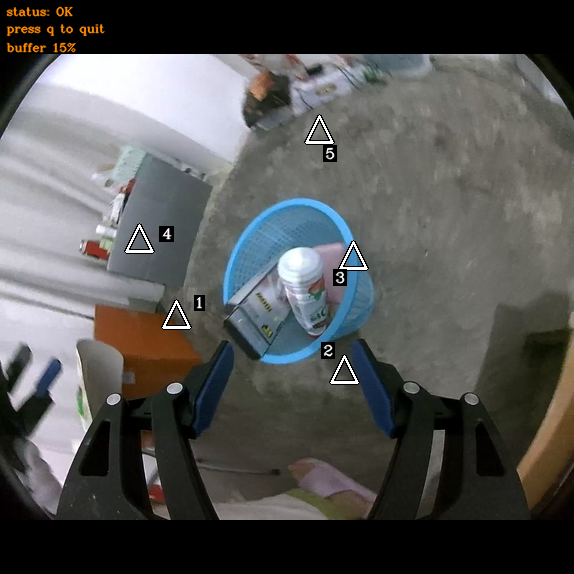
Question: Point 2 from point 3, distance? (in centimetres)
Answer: 29.3cm

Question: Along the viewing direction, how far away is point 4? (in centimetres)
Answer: About 79.0cm from the camera.

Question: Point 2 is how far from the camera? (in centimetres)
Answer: Depth: 46.0cm.

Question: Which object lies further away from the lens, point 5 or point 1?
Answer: That would be point 1.

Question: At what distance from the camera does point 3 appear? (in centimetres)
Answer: Its depth is about 27.0cm.

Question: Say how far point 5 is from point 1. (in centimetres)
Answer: Approximately 104.5cm.

